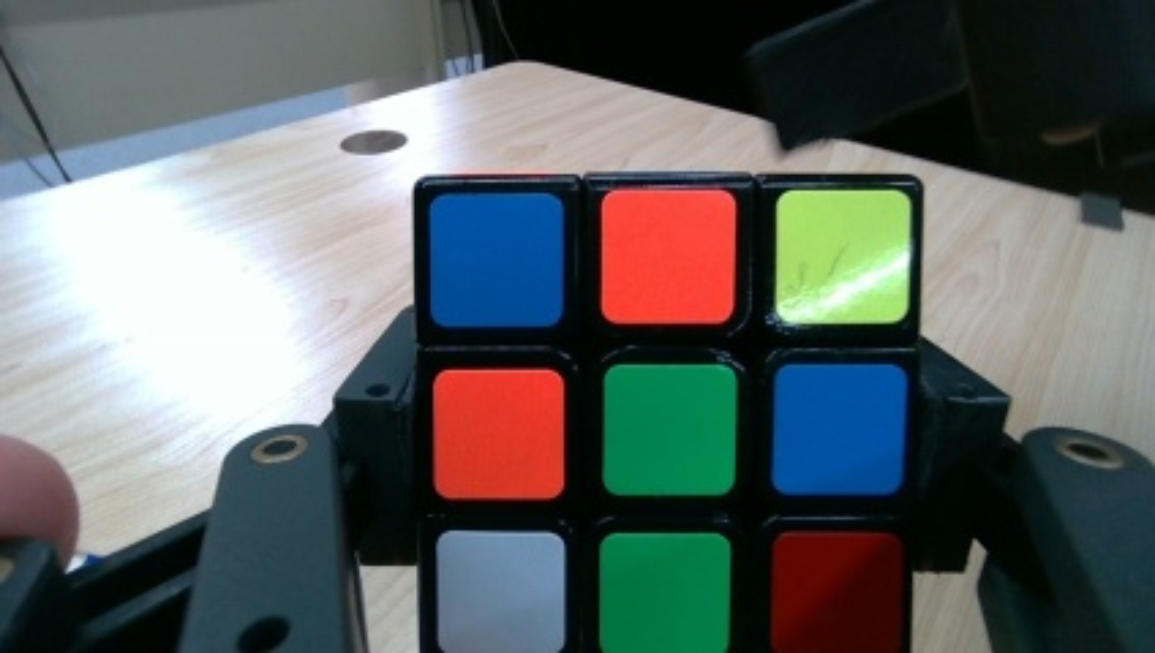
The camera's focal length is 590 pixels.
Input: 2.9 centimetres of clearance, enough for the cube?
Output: Yes.
